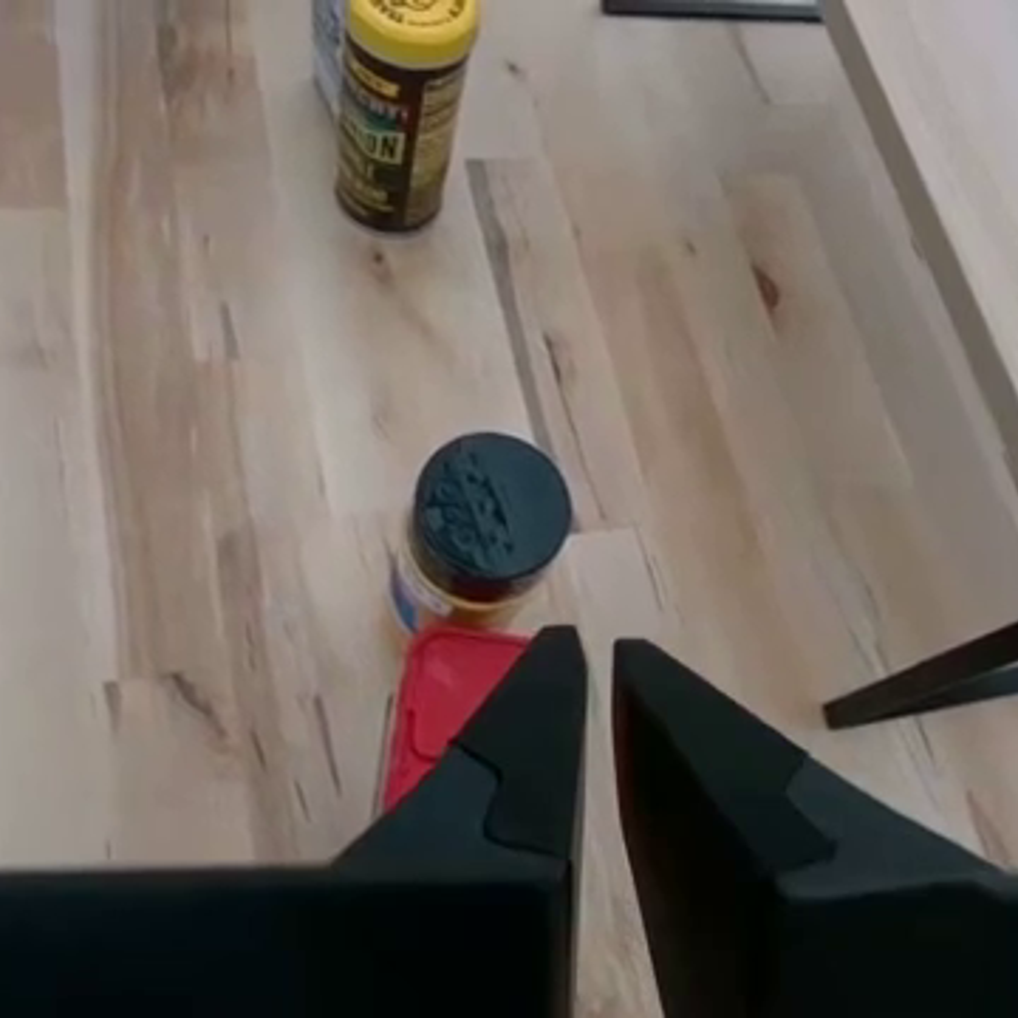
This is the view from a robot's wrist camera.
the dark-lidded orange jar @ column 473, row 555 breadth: 4 cm
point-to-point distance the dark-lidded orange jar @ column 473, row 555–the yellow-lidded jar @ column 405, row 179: 21 cm
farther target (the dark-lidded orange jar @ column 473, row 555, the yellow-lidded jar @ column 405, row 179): The yellow-lidded jar
